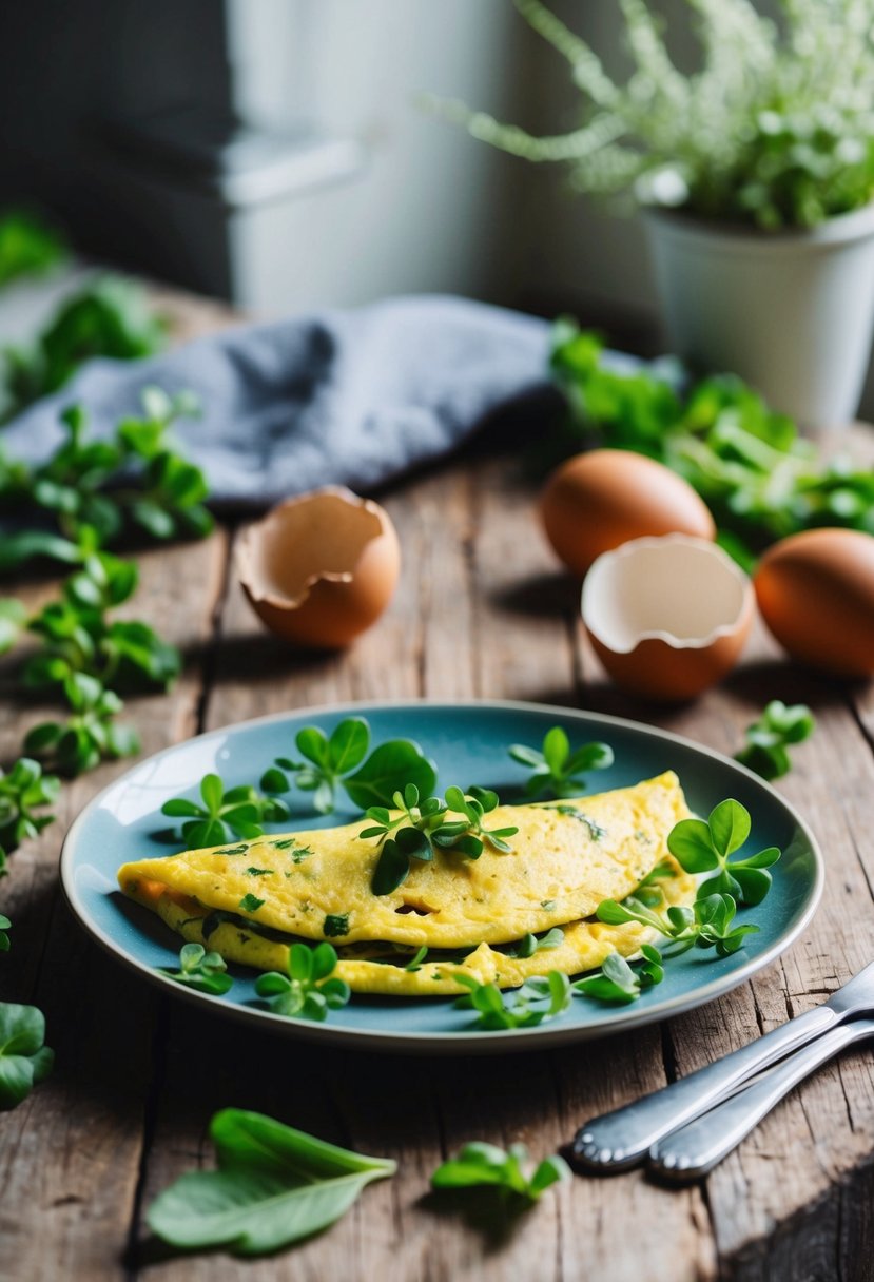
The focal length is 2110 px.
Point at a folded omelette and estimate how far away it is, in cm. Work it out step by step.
Location: (431, 895)
Edges: (129, 895), (682, 874)
Size in pixels = √((682 − 129)² + (895 − 874)²) = 553 px
Real size ≈ 15.0 cm
Depth = focal length × real size / size in pixels = 2110 × 15.0 / 553 = 57.2 cm
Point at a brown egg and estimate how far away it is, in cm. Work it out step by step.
Location: (617, 505)
Edges: (541, 510), (700, 499)
Size in pixels = √((700 − 541)² + (510 − 499)²) = 159 px
Real size ≈ 5.9 cm
Depth = focal length × real size / size in pixels = 2110 × 5.9 / 159 = 78.3 cm
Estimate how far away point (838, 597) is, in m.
0.720
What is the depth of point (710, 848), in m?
0.581
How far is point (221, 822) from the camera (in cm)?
61.2
